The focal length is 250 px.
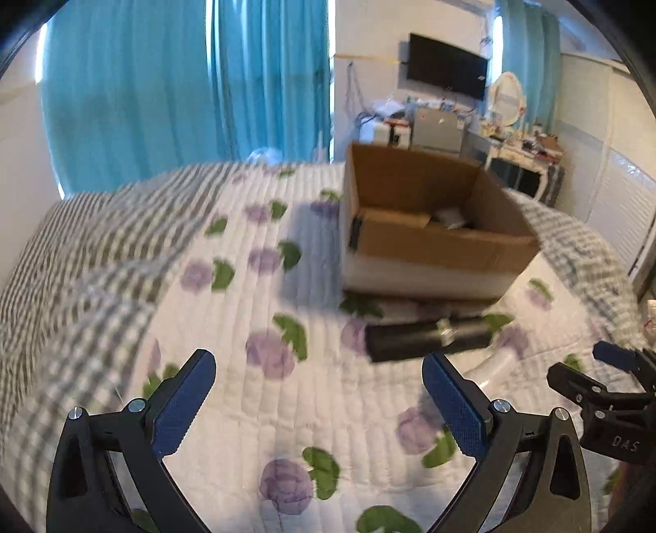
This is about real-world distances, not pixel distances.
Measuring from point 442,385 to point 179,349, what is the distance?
0.182m

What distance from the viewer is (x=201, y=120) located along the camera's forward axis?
131.6cm

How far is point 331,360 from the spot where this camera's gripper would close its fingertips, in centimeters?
9.2

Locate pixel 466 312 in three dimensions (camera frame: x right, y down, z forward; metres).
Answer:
(0.169, 0.037, 0.249)

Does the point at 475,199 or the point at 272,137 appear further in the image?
the point at 272,137

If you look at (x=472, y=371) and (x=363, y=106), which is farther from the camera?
(x=363, y=106)

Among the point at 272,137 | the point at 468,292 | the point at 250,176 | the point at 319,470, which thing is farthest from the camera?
the point at 272,137

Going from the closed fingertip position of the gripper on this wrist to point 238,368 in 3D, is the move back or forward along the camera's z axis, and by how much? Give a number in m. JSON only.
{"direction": "forward", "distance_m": 0.054}

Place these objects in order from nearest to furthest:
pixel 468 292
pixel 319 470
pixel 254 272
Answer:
1. pixel 319 470
2. pixel 468 292
3. pixel 254 272

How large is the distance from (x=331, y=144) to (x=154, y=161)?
135.3 cm

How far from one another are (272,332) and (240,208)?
201 millimetres

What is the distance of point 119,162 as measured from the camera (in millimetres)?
710

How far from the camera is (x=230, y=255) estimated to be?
0.271m

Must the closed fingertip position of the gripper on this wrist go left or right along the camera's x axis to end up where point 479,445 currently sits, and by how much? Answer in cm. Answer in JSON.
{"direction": "right", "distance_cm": 5.1}

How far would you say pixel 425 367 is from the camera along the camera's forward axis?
10.3cm

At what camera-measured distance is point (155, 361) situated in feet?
0.500

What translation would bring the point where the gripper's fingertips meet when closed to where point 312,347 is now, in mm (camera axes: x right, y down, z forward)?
(-5, 25, 89)

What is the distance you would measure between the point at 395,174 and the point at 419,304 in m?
0.183

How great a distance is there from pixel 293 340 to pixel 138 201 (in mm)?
337

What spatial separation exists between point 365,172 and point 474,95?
81.12 inches

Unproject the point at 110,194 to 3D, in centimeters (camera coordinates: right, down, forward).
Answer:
(-49.1, -20.3, 41.9)

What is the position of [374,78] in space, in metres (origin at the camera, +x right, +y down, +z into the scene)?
(0.418, -1.504, 1.402)

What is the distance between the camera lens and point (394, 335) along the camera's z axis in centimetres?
21.7

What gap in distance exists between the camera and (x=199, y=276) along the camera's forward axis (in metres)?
0.235

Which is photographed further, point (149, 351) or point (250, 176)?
point (250, 176)

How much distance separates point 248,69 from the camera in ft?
4.434

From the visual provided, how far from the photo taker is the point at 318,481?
14.3 cm
